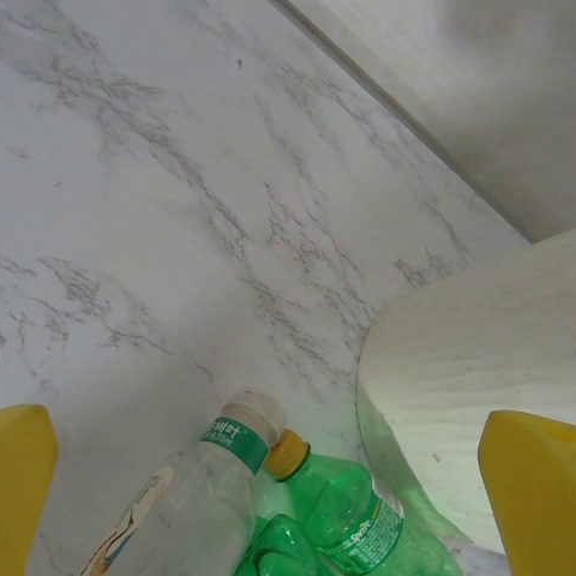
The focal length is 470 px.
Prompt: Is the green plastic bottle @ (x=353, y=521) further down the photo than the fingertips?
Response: Yep.

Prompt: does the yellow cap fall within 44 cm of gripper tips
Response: yep

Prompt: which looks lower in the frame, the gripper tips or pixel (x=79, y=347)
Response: In the frame, the gripper tips appear lower than pixel (x=79, y=347).

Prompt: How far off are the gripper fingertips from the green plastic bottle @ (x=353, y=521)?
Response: Estimated at 23.2 cm.

